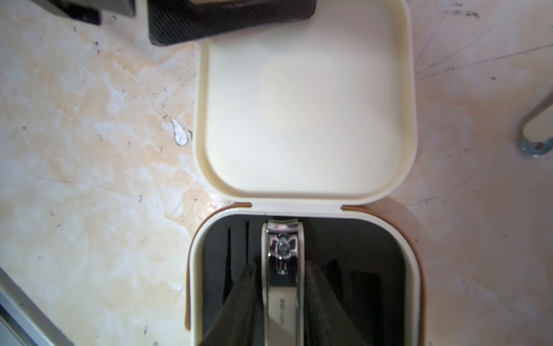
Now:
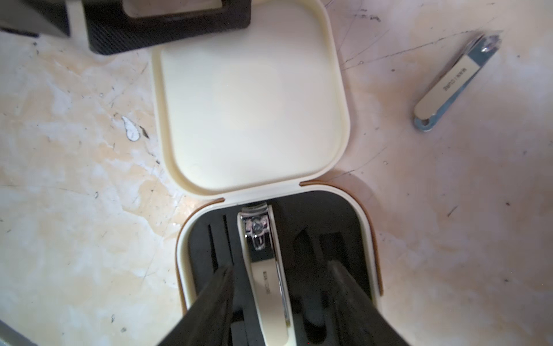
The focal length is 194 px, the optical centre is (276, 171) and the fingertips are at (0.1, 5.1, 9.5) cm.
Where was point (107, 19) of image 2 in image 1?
[169, 4]
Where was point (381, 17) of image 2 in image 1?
[481, 13]
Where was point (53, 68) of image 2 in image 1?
[111, 68]
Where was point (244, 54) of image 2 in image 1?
[303, 51]
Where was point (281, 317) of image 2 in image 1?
out of view
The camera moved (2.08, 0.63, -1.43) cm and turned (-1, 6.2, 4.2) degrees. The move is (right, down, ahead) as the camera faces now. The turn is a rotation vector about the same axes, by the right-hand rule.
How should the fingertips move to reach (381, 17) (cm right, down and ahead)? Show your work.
Match in image 1: (481, 13)
Lens distortion: small
With the camera's turn undone = (481, 13) rotated by (1, -6.2, -4.2) degrees = (433, 10)
Disparity in x = 433 - 381 = 52 px
Pixels from centre = 433 - 276 = 157 px
Depth = (focal length * move right - pixels from centre * move ahead) / disparity = (194 * 2.08 - 157 * (-1.43)) / 52 = (403.52 - (-224.51)) / 52 = 628.03 / 52 = 12.1 cm
Right of the camera ≈ 6.6 cm
Down from the camera ≈ -8.9 cm
From the fingertips = (right, down, depth) - fingertips = (6.6, -8.9, 12.1) - (0.1, 5.1, 9.5) = (6.5, -14.0, 2.6) cm
Would the fingertips close on that exact spot? no
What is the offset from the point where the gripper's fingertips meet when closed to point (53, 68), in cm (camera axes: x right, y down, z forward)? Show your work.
Match in image 1: (111, 68)
Lens distortion: small
With the camera's turn undone = (111, 68) rotated by (1, -6.2, -4.2) degrees = (61, 67)
Disparity in x = 61 - 53 = 8 px, too small to triangulate
Estimated depth ≈ 12.8 cm
Right of the camera ≈ -14.7 cm
Down from the camera ≈ -6.3 cm
From the fingertips = (right, down, depth) - fingertips = (-14.7, -6.3, 12.8) - (0.1, 5.1, 9.5) = (-14.8, -11.4, 3.3) cm
Would the fingertips close on that exact spot? no
